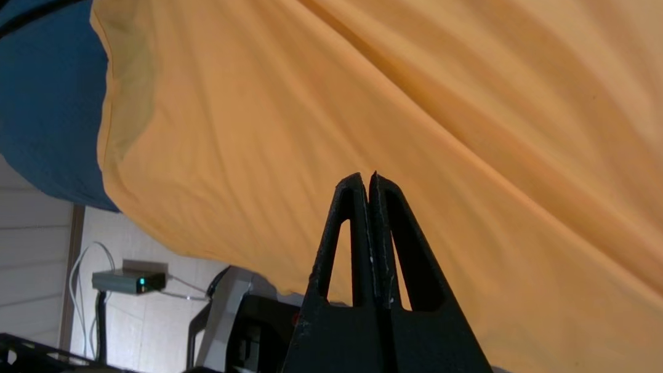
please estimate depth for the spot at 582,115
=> ~9.0 inches
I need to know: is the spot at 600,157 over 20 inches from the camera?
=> No
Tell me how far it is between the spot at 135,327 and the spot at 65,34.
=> ~46.6 inches
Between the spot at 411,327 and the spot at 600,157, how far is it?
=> ~8.0 inches
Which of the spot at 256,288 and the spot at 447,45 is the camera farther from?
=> The spot at 256,288
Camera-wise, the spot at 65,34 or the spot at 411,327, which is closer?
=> The spot at 411,327
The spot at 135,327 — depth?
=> ~54.2 inches
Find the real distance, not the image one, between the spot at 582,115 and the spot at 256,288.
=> ~27.6 inches
